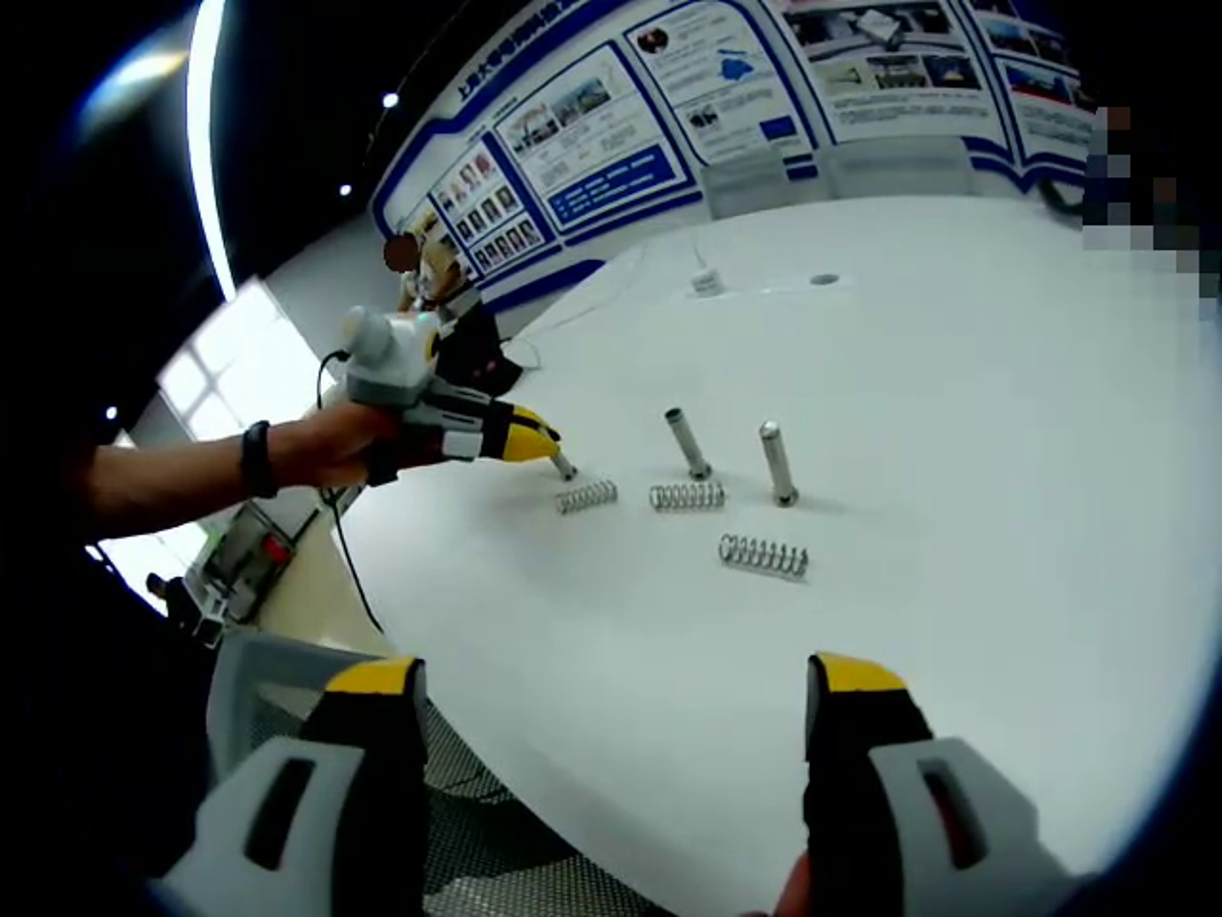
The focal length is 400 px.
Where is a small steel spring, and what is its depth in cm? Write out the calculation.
Position in the image: (707, 495)
Endpoints: (649, 498), (724, 494)
Size in pixels = √((724 - 649)² + (498 - 494)²) = 75 px
True size ≈ 5.3 cm
Distance from the camera = focal length · true size / size in pixels = 400 · 5.3 / 75 = 28.3 cm
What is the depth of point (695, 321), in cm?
48.3
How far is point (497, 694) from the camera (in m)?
0.224
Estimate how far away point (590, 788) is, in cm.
15.8
